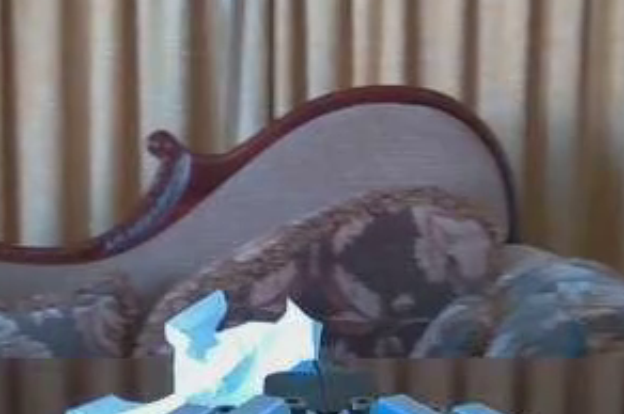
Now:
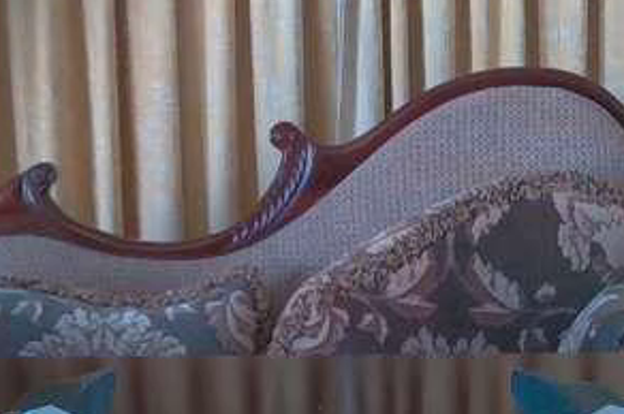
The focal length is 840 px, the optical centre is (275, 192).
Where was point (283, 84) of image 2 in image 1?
[167, 92]
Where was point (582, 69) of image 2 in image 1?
[456, 89]
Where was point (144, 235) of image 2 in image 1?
[23, 239]
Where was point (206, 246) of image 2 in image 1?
[80, 251]
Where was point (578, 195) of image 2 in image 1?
[436, 209]
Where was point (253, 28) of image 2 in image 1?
[140, 36]
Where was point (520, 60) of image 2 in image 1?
[399, 78]
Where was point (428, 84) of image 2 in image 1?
[308, 98]
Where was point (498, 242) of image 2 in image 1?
[360, 253]
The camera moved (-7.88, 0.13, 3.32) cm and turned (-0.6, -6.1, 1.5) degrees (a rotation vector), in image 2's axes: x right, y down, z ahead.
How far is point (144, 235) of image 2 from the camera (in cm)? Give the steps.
Same point in image 1: (23, 239)
Lens distortion: small
Without the rotation = (23, 239) rotated by (0.6, 6.1, -1.5) degrees = (119, 234)
Shift in x = 119 - 144 = -25 px
Pixels from centre = 119 - 275 = -156 px
Depth = (focal length * move right - pixels from centre * move ahead) / shift = (840 * (-7.88) - (-156) * 3.32) / (-25) = (-6619.2 - (-517.92)) / (-25) = -6101.28 / (-25) = 244.1 cm
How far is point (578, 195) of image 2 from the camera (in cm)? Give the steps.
Same point in image 1: (436, 209)
Lens distortion: small
Without the rotation = (436, 209) rotated by (0.6, 6.1, -1.5) degrees = (531, 195)
Shift in x = 531 - 578 = -47 px
Pixels from centre = 531 - 275 = 256 px
Depth = (focal length * move right - pixels from centre * move ahead) / shift = (840 * (-7.88) - 256 * 3.32) / (-47) = (-6619.2 - 849.92) / (-47) = -7469.12 / (-47) = 158.9 cm
